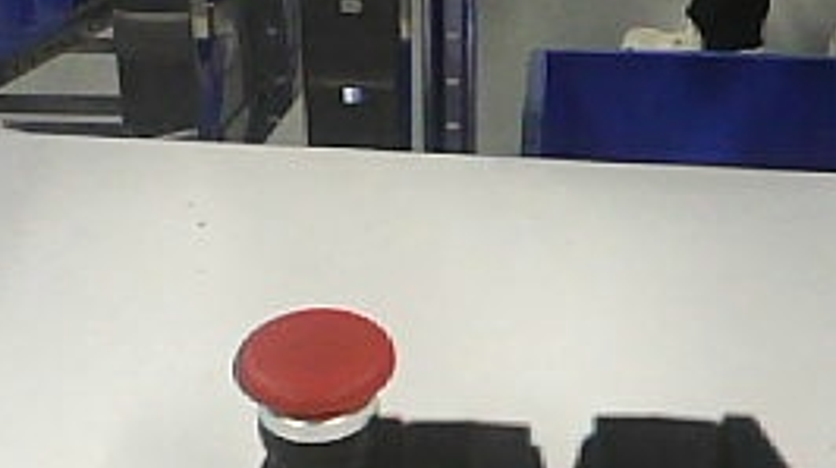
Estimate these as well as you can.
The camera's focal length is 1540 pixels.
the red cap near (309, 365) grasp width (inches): 1.5
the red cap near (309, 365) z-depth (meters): 0.364
